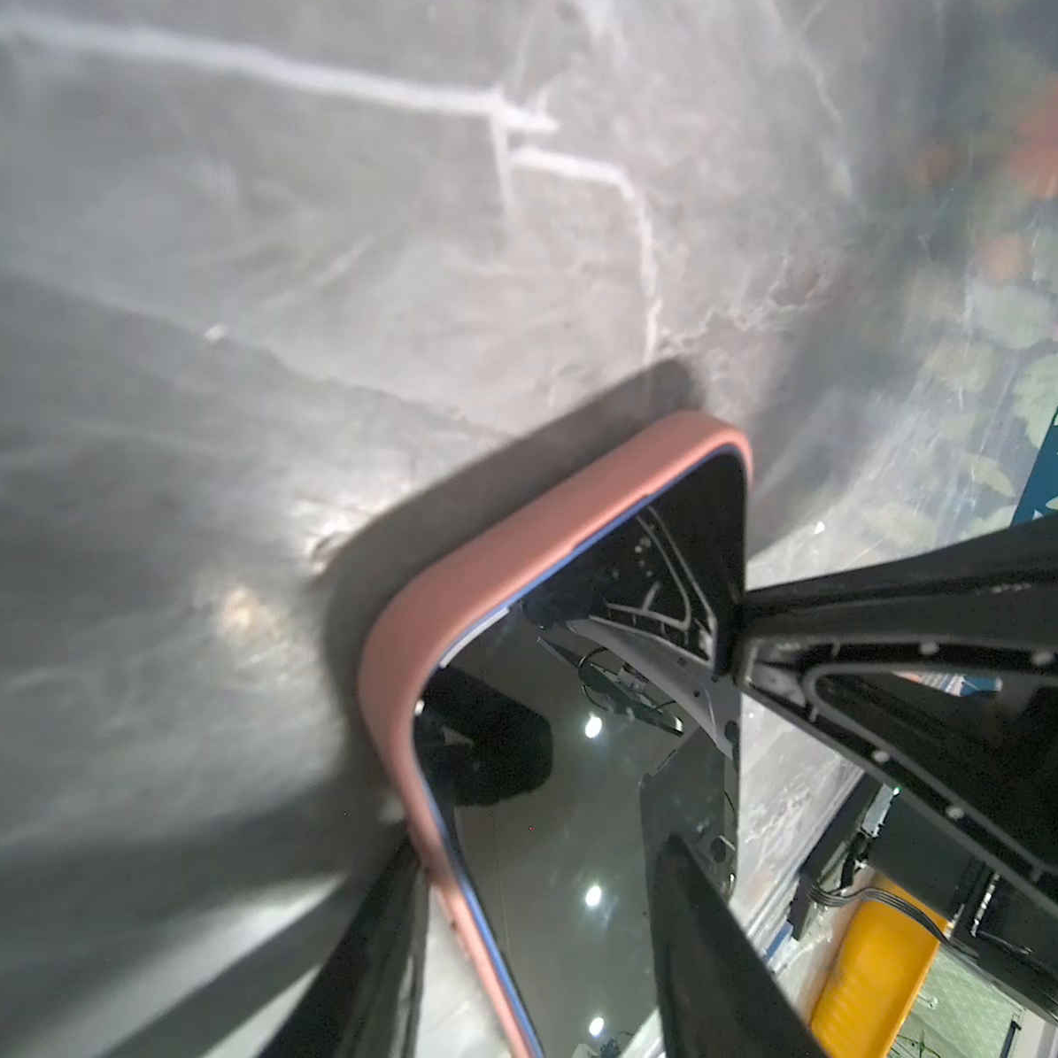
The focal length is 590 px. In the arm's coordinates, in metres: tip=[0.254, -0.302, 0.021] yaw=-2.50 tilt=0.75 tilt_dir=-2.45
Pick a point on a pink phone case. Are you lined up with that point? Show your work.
Pink phone case: at (464, 585)
Going straight down, the gripper lands at: (539, 874)
Gap right in the image ≈ -0.007 m
Gap up in the image ≈ 0.050 m
Image right, in the arm's axes = (cos(yaw), sin(yaw)) = (cos(-2.50), sin(-2.50)) = (-0.801, -0.598)
Image up, in the arm's axes = (-sin(yaw), cos(yaw)) = (0.598, -0.801)
Move = gap right × image right + gap up × image up = -0.007 × (-0.801, -0.598) + 0.050 × (0.598, -0.801) = (0.036, -0.036) m
New position = tip + move = (0.254, -0.302) + (0.036, -0.036) = (0.290, -0.338) m
Distance to move = √(0.036² + (-0.036)²) = 0.051 m
Lined up (within 0.02 m)? 0.051 ≥ 0.02, so no
